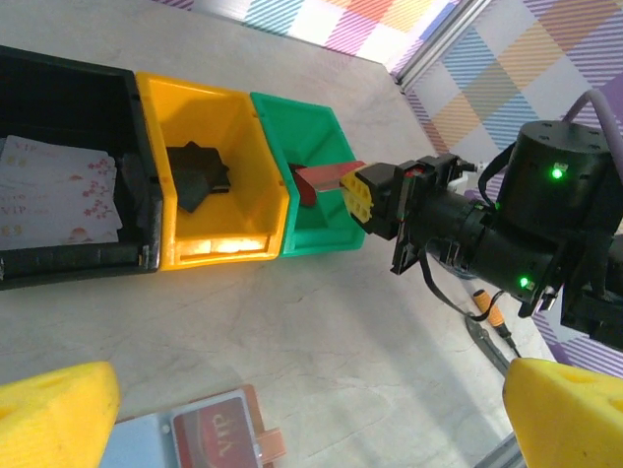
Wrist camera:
Input: What's the camera's distance to the white cards located at 57,189?
Options: 60cm | 18cm | 33cm | 109cm
Output: 33cm
Input: What's the camera's distance to the black bin located at 67,261?
Options: 83cm | 48cm | 16cm | 27cm
Output: 27cm
Input: What's the camera's distance to the card holder located at 141,452?
Options: 38cm | 27cm
Output: 27cm
Input: What's the camera's distance to the dark red card located at 217,437?
Options: 29cm | 20cm | 9cm | 13cm
Output: 29cm
Input: What's the camera's distance to the surface at 357,375?
Options: 41cm | 26cm
Output: 41cm
Input: What's the camera's distance to the surface at 302,149?
Options: 52cm | 25cm | 12cm | 106cm
Output: 52cm
